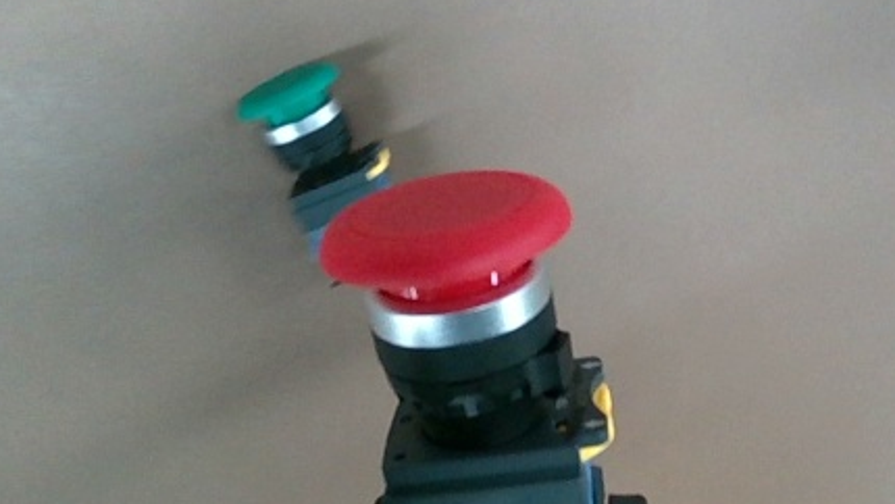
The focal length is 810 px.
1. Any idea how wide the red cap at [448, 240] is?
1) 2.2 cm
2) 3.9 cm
2
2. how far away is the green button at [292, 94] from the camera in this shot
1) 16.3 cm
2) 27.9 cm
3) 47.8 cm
2
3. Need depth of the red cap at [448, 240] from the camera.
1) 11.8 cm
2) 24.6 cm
1
